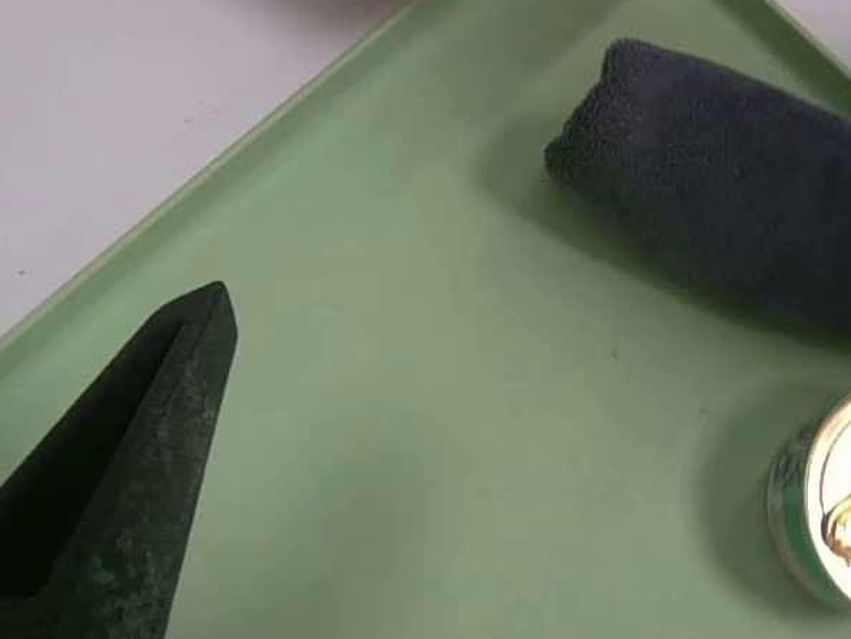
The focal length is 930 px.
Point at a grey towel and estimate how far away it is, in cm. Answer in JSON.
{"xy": [794, 214], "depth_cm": 23.7}
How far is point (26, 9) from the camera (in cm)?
29.3
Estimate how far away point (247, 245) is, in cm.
27.6
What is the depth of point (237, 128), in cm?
28.6
